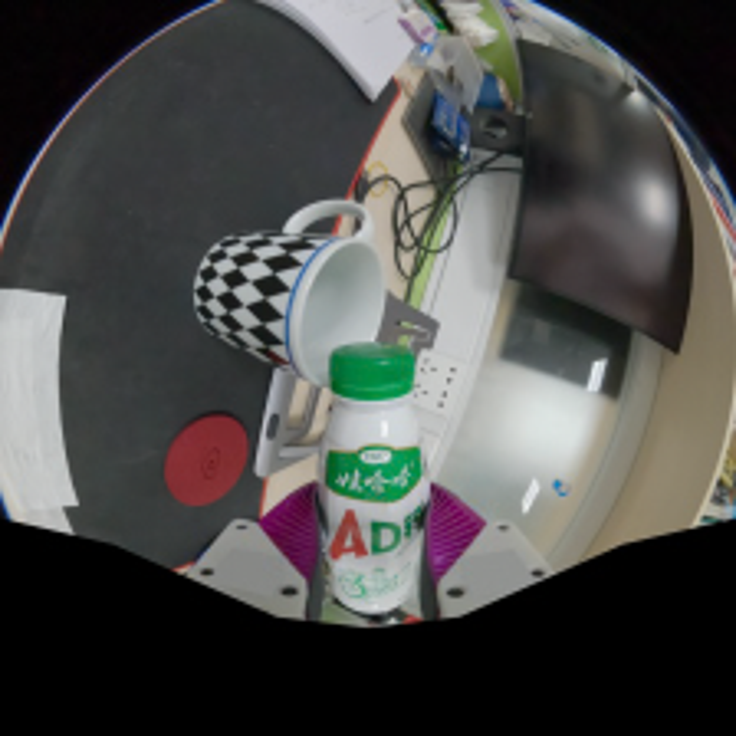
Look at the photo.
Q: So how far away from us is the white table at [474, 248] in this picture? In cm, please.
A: Approx. 42.4 cm
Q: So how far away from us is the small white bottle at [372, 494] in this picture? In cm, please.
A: Approx. 10.0 cm
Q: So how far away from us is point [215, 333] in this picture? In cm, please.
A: Approx. 16.1 cm
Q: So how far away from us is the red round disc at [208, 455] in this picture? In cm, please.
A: Approx. 19.9 cm
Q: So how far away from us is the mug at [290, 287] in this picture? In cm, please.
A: Approx. 11.1 cm
